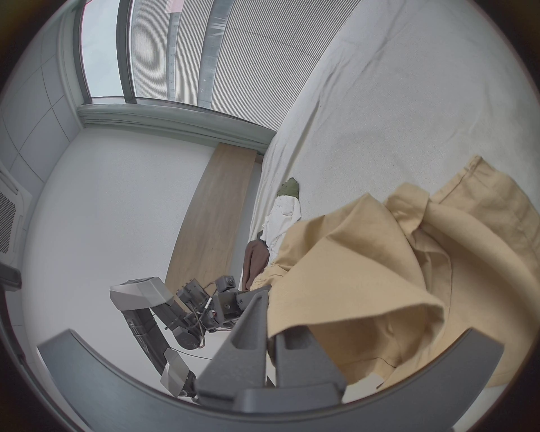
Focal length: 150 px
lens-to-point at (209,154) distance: 129.8 cm.
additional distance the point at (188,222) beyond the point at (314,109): 47.9 cm.
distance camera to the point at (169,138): 120.9 cm.
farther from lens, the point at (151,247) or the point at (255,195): The point at (255,195).
